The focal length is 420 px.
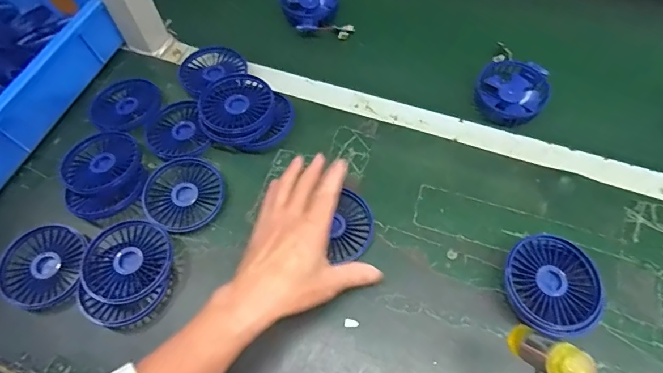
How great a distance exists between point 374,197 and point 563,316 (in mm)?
216

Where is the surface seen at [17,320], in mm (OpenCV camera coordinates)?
(-322, 138, 439)

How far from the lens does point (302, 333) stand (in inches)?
16.33

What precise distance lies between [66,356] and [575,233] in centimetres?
53.0

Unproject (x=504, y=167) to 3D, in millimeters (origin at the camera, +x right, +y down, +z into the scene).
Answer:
(197, -21, 475)

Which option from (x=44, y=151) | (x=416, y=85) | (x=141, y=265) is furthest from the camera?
(x=416, y=85)

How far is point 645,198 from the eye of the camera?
45.3cm

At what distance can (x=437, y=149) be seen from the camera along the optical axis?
0.492m

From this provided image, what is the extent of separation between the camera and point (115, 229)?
453mm

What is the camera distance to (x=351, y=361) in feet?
1.304

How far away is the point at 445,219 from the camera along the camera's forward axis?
0.457 metres

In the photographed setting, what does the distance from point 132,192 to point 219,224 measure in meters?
0.102

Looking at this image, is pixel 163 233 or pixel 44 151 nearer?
pixel 163 233

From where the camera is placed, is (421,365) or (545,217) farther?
(545,217)

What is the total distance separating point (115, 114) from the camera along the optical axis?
0.529m

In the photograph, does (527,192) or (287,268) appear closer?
(287,268)

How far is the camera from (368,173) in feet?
1.600

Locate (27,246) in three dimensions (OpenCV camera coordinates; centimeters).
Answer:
(-32.6, 6.4, 45.8)

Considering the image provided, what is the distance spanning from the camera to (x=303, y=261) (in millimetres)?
361

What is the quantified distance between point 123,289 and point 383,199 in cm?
28.5

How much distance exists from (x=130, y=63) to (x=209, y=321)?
421 mm

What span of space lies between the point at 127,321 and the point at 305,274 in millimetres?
200

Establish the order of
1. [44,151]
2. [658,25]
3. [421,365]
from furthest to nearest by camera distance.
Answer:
[658,25], [44,151], [421,365]
